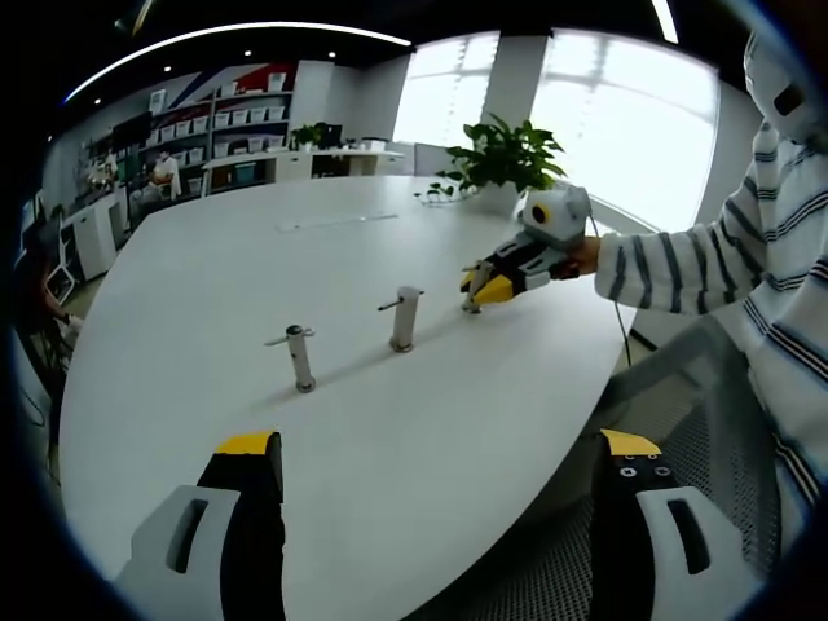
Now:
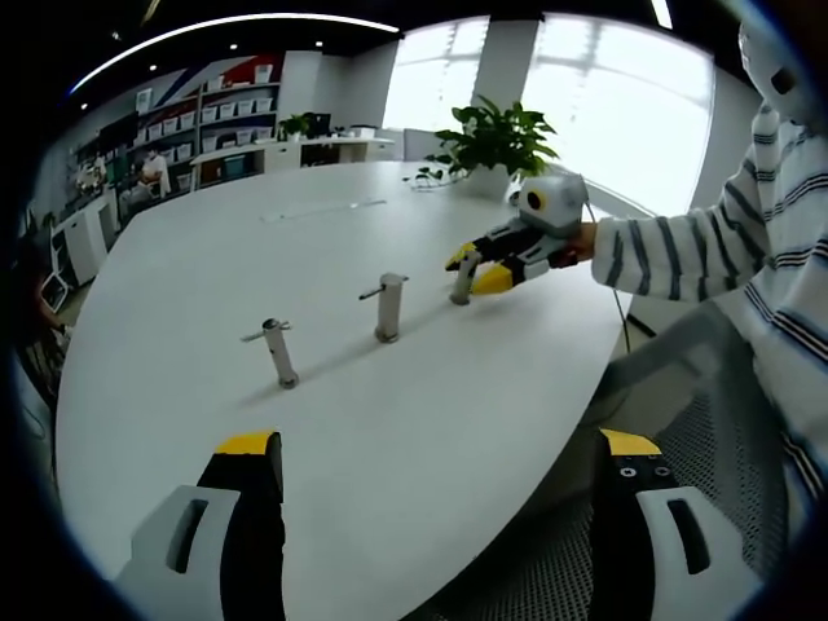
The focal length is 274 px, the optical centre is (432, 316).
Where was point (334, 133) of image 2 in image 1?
[345, 145]
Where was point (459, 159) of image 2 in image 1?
[470, 176]
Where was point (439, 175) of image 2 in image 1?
[449, 191]
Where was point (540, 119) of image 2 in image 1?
[549, 138]
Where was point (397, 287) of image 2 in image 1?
[414, 301]
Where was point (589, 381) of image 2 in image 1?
[591, 392]
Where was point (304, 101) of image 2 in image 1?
[316, 111]
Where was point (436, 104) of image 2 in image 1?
[447, 118]
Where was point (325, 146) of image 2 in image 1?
[336, 158]
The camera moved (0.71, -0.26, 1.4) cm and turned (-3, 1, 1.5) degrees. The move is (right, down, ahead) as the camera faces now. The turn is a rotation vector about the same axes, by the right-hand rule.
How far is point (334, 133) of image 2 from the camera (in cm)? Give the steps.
Same point in image 1: (345, 145)
Lens distortion: too large to triangulate
Estimated depth ≈ 293.5 cm
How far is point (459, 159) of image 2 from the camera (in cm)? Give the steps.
Same point in image 1: (470, 176)
Lens distortion: too large to triangulate
Estimated depth ≈ 78.4 cm
